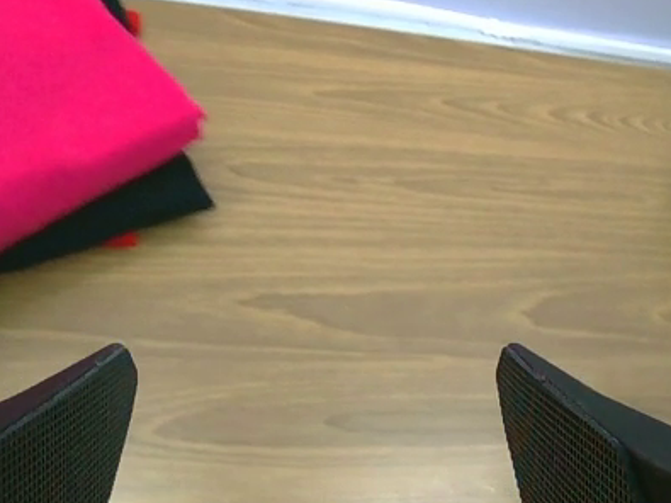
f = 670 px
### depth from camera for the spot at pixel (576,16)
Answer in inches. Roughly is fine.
roughly 22 inches

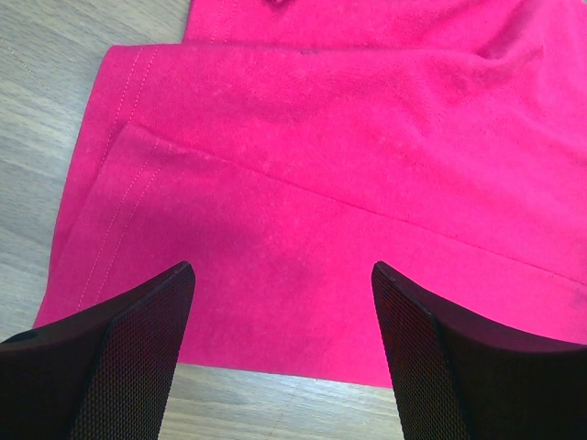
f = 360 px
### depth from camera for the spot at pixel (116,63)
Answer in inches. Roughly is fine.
roughly 7 inches

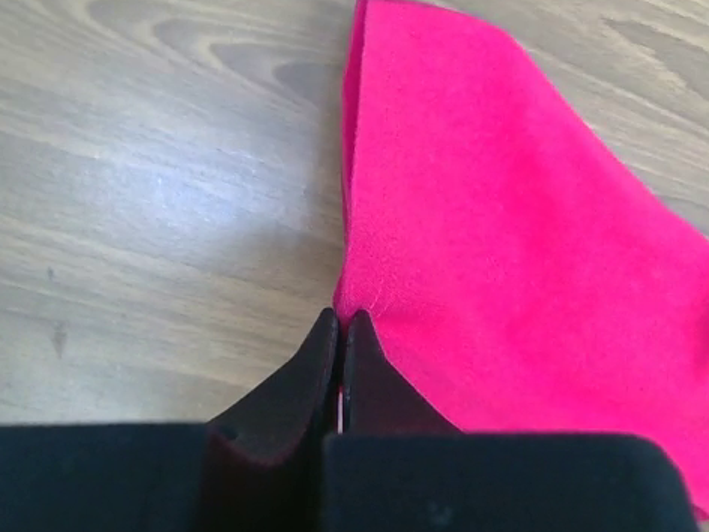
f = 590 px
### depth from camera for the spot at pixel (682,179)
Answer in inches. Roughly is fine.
roughly 11 inches

